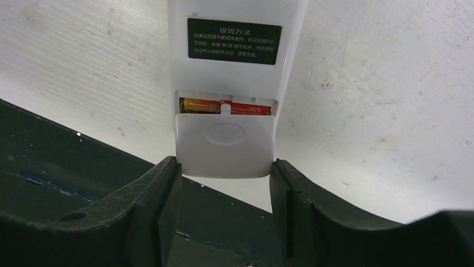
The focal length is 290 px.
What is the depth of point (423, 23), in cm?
12.5
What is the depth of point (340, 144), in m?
0.172
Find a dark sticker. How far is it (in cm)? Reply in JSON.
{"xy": [232, 41], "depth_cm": 11.5}
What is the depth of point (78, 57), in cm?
14.2
